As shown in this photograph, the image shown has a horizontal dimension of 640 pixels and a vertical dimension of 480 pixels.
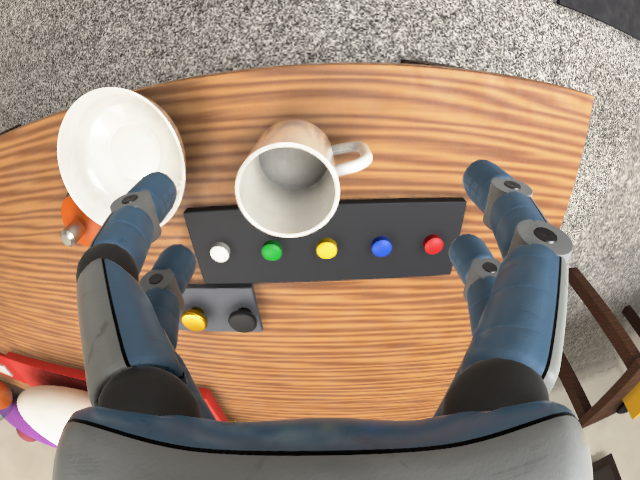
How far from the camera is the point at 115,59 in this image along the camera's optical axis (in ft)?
2.89

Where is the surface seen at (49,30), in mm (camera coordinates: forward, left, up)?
(761, 1074, 832)

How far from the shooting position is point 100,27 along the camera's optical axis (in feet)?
2.63

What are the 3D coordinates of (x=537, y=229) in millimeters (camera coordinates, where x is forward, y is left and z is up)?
(73, -58, 3)

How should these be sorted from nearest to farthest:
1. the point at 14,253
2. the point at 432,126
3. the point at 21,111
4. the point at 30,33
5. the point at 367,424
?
the point at 367,424 → the point at 432,126 → the point at 14,253 → the point at 30,33 → the point at 21,111

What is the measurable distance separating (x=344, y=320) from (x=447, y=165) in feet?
0.95

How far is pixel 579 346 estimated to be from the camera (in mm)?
1922

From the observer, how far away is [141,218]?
0.10m

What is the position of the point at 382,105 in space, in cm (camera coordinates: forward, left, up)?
(32.6, -6.8, 14.6)

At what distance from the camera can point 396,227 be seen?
397 mm

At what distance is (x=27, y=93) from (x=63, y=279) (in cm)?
114.6

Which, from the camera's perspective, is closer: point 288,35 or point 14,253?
point 14,253

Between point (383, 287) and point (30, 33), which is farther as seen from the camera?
point (30, 33)

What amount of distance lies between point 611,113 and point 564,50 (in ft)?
1.38

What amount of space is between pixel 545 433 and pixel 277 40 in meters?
1.11

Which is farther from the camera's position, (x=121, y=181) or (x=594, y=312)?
(x=594, y=312)

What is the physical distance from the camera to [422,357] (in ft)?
1.90

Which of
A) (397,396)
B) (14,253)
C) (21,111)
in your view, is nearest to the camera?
(14,253)

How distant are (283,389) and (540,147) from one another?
645 mm

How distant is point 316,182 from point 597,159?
151.8cm

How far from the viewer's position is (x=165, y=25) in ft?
2.74

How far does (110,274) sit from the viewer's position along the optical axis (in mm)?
64

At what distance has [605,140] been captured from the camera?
3.375ft
